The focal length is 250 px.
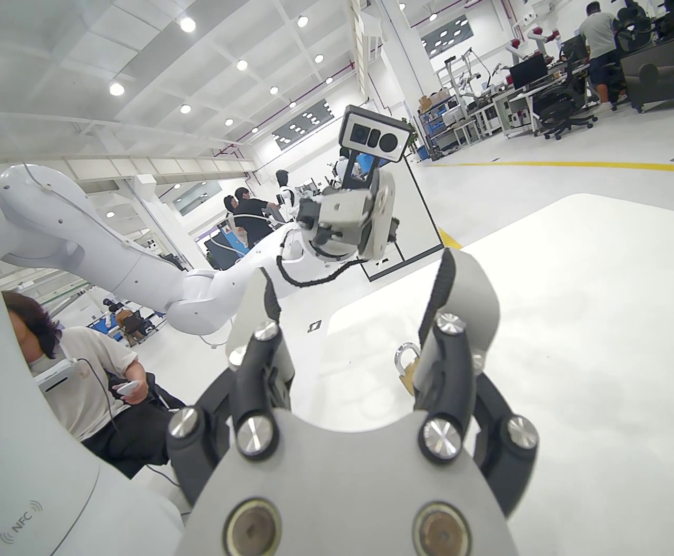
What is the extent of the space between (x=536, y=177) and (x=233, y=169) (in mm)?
6651

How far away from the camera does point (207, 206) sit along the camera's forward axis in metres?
5.843

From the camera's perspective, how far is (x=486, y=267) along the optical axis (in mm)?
453

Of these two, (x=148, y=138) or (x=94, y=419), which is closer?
(x=94, y=419)

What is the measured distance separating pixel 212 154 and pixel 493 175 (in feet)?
22.004

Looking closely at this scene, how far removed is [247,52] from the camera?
4.257 meters

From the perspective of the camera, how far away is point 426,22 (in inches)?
224.04

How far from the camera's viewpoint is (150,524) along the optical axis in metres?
0.248

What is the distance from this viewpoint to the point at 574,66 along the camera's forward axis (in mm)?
3650

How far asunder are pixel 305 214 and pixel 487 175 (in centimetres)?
440.8

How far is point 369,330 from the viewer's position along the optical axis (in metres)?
0.487

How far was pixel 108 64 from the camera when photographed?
2902 millimetres

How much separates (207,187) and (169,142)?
1.214 m

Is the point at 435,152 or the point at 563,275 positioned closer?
the point at 563,275

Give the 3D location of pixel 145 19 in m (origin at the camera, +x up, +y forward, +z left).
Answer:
(2.993, 2.639, 2.408)

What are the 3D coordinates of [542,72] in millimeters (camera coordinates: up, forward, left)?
(3234, 3903, -3285)

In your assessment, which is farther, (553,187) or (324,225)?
(553,187)
